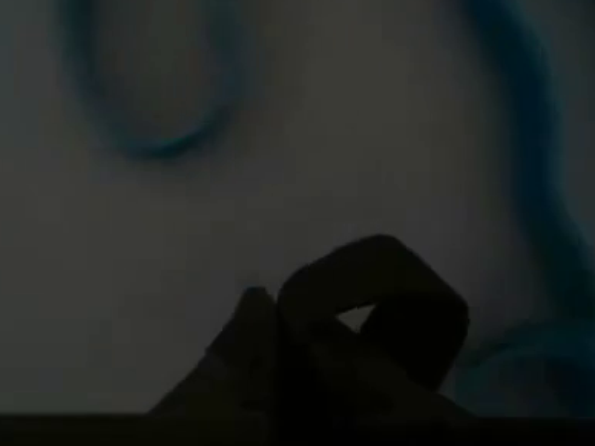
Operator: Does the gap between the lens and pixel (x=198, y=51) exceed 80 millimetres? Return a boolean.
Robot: True
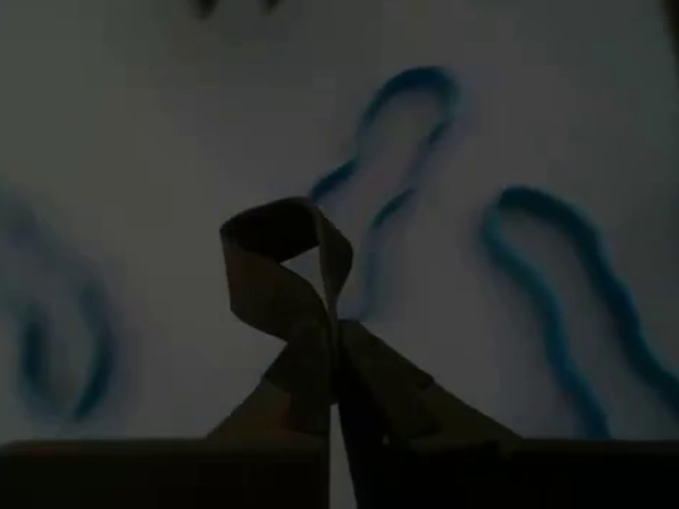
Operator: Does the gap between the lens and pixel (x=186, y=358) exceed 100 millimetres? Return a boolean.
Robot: True
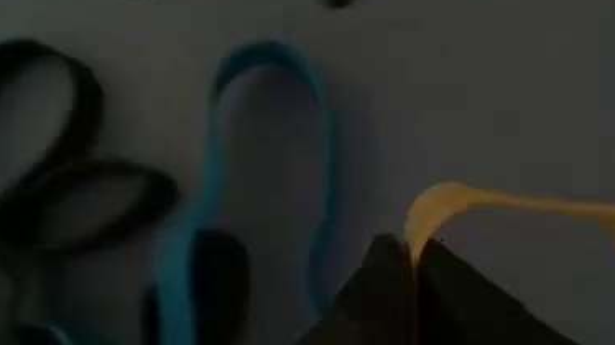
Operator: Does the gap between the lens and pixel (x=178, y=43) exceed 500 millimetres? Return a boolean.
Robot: False
